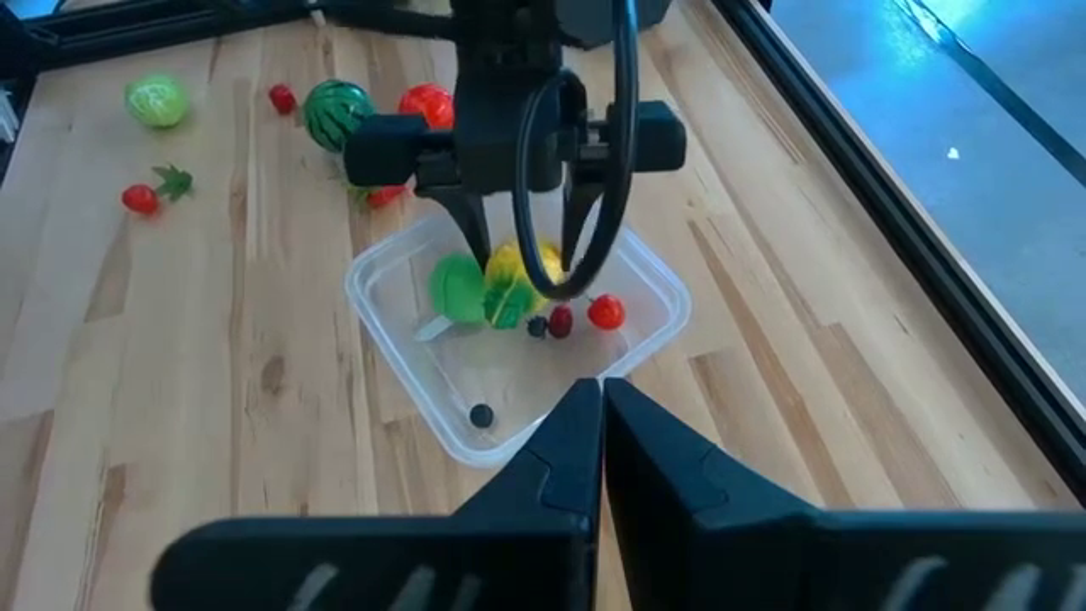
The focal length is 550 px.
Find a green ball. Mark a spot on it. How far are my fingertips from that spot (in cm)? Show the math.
Where the fingertips would meet: pixel (601, 402), depth: about 10.9 cm
Green ball: pixel (156, 100), depth: about 50.9 cm
Forward = object depth - fingertip depth = 50.9 - 10.9 = 40.0 cm
Right of the fingertips: about -37.7 cm
Down from the fingertips: about -21.3 cm
Total distance = sqrt(forward^2 + right^2 + down^2) = sqrt(40.0^2 + (-37.7)^2 + (-21.3)^2) = 58.9 cm
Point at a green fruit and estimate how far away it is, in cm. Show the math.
Pixel: (336, 107)
Edge pixels: (313, 137), (356, 85)
Size in pixels = sqrt((356 - 313)^2 + (137 - 85)^2) = 67 px
Actual size: about 5.9 cm
Depth = focal length * actual size / size in pixels = 550 * 5.9 / 67 = 48.4 cm
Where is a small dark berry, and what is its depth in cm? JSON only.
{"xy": [481, 416], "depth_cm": 36.5}
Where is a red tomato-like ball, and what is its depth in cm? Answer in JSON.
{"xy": [428, 100], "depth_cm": 47.3}
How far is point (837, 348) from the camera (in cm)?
38.4
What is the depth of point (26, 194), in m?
0.500
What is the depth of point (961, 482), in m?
0.336
